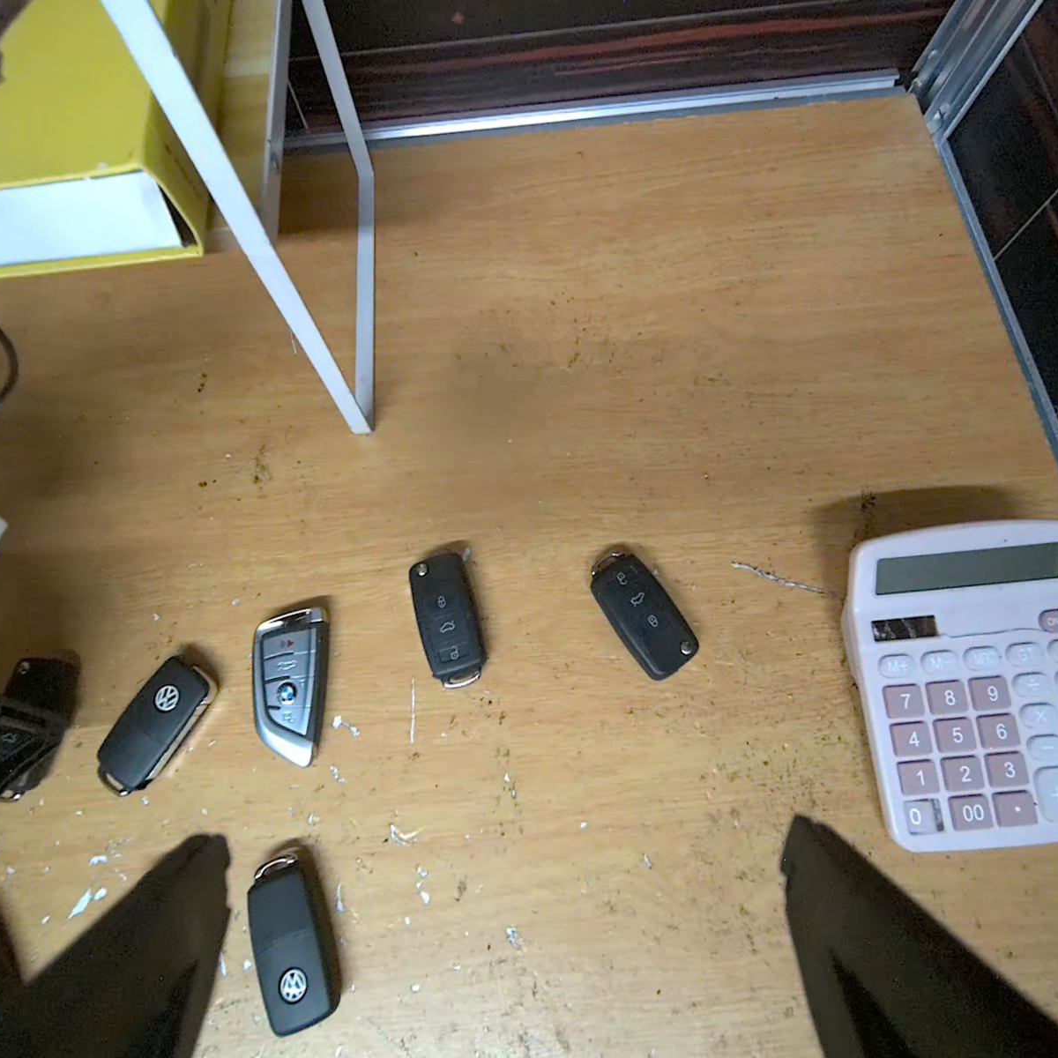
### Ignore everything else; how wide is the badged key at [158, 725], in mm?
35 millimetres

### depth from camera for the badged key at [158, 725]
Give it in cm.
31.6 centimetres

